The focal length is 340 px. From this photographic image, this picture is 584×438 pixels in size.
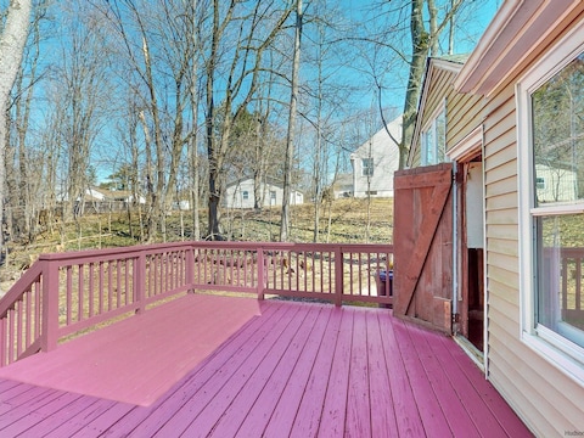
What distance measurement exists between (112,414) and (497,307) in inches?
104

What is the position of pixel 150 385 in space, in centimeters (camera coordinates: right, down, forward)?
(-101, 118, 233)

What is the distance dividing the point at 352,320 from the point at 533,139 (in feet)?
8.58

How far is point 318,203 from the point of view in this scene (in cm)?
1132

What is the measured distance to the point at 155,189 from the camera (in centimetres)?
968

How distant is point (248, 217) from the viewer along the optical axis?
39.0ft

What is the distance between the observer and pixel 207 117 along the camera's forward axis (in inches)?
352

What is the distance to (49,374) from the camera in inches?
96.3

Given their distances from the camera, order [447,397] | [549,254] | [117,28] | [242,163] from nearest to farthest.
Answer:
[549,254], [447,397], [117,28], [242,163]

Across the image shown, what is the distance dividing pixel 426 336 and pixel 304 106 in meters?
7.45

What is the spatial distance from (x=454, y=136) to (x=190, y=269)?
3.94 metres

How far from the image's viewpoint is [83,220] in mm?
12899

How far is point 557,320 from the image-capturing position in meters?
1.83

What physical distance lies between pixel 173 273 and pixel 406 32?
6.66 m

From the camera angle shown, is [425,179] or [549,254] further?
[425,179]

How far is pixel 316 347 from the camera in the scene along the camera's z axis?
3.12 meters

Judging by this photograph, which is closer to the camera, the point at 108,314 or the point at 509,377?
the point at 509,377

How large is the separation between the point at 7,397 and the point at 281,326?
92.7 inches

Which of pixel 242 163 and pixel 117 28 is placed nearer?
pixel 117 28

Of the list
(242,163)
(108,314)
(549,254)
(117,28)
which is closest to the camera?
(549,254)

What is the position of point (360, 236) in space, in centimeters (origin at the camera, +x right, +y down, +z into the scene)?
(251, 65, 1267)

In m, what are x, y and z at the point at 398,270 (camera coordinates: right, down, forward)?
(1.21, 0.59, 3.96)

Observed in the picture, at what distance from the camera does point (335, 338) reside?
3.34 m
